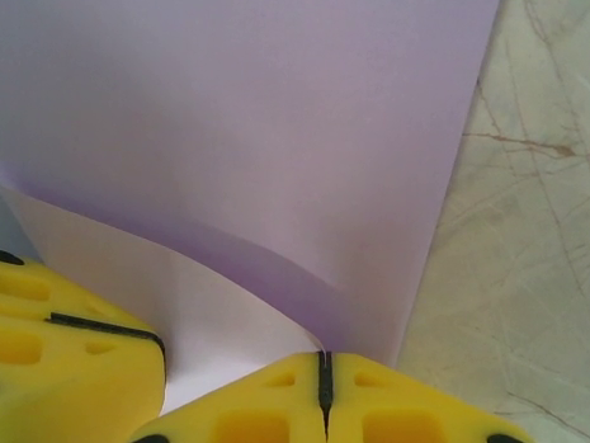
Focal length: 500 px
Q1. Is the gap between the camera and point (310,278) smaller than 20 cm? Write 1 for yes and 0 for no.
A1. 1

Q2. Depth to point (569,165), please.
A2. Roughly 7.2 cm

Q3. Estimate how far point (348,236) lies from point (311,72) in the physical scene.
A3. Roughly 2.9 cm

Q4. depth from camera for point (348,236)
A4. Roughly 8.9 cm

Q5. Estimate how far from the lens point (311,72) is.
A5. Roughly 8.2 cm

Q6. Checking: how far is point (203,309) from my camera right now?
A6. Roughly 10.4 cm

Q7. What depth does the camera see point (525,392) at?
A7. Roughly 8.7 cm

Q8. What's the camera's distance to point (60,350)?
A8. Roughly 8.3 cm

